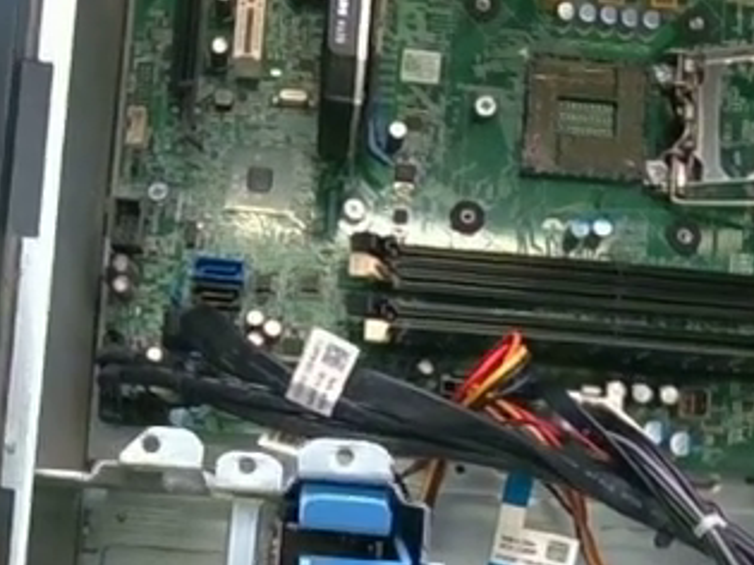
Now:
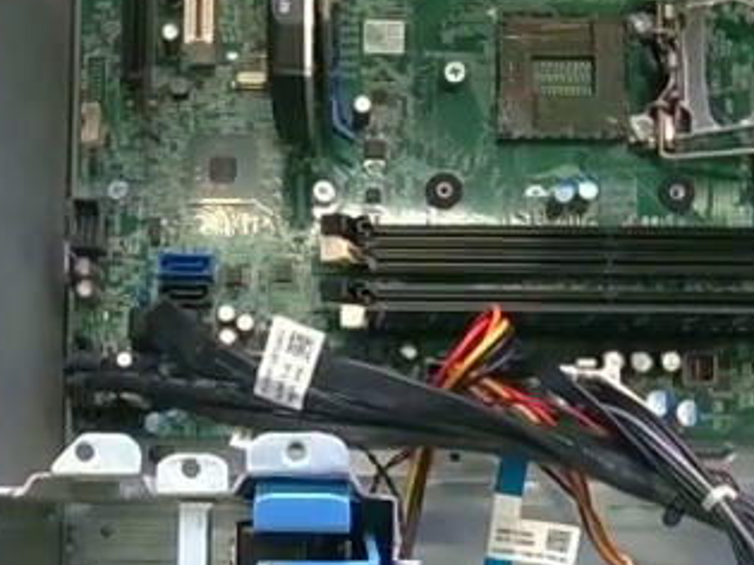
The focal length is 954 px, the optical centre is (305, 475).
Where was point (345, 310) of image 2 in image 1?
[369, 324]
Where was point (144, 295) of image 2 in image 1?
[177, 294]
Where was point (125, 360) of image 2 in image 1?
[156, 355]
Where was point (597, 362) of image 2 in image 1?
[601, 390]
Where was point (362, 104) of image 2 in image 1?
[398, 129]
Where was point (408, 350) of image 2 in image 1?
[425, 366]
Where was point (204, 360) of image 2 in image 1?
[239, 362]
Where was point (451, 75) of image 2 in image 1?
[481, 108]
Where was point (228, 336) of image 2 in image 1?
[256, 339]
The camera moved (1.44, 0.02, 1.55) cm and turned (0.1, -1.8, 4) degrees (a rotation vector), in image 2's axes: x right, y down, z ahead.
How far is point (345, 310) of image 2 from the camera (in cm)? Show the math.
Match in image 1: (369, 324)
Lens distortion: small
Without the rotation = (369, 324) rotated by (-0.1, 1.8, -4) degrees = (388, 320)
Shift in x = 388 - 345 = 43 px
Pixels from centre = 388 - 305 = 83 px
Depth = (focal length * move right - pixels from centre * move ahead) / shift = (954 * 1.44 - 83 * 1.55) / 43 = (1373.76 - 128.65) / 43 = 1245.11 / 43 = 29.0 cm
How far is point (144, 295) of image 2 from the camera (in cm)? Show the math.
Match in image 1: (177, 294)
Lens distortion: small
Without the rotation = (177, 294) rotated by (-0.1, 1.8, -4) degrees = (195, 305)
Shift in x = 195 - 144 = 51 px
Pixels from centre = 195 - 305 = -110 px
Depth = (focal length * move right - pixels from centre * move ahead) / shift = (954 * 1.44 - (-110) * 1.55) / 51 = (1373.76 - (-170.5)) / 51 = 1544.26 / 51 = 30.3 cm
